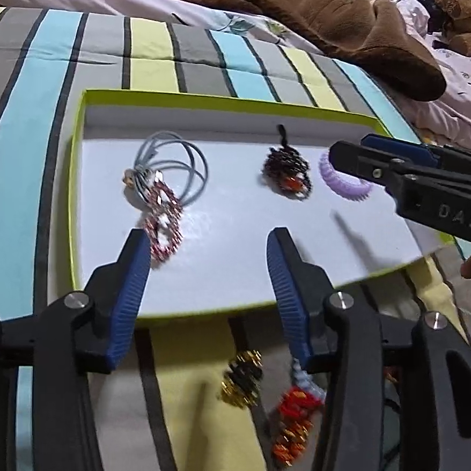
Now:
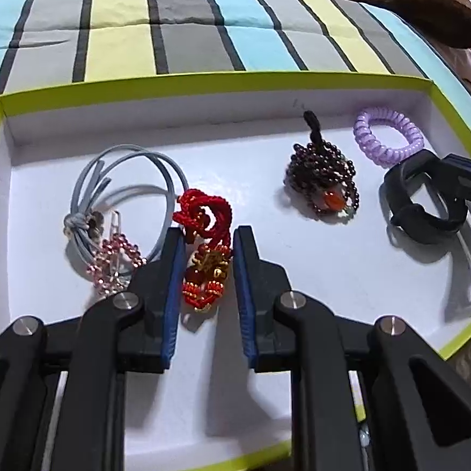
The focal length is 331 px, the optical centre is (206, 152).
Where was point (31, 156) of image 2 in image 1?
[98, 135]
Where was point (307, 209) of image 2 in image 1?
[276, 188]
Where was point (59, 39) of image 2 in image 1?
[108, 61]
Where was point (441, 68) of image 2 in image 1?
[393, 113]
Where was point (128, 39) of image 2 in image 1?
[159, 69]
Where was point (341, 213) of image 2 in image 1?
[299, 194]
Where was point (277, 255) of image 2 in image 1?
[255, 210]
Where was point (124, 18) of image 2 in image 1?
[156, 54]
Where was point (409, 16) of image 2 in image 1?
[376, 72]
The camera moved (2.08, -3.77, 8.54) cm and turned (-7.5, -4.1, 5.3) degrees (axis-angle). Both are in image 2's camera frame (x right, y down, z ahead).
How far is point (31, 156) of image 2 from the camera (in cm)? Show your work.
Same point in image 1: (98, 135)
Lens distortion: too large to triangulate
Depth by eye ≈ 14.3 cm
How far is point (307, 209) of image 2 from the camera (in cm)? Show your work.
Same point in image 1: (276, 188)
Lens distortion: small
Without the rotation = (276, 188) rotated by (7.5, 4.1, -5.3) degrees = (302, 137)
Parallax in y = 137 - 209 = -72 px
Pixels from centre = 137 - 152 = -15 px
Depth = (focal length · move down - pixels from centre · move ahead) / parallax = (331 · (-3.77) - (-15) · 8.54) / (-72) = (-1247.87 - (-128.1)) / (-72) = -1119.77 / (-72) = 15.6 cm
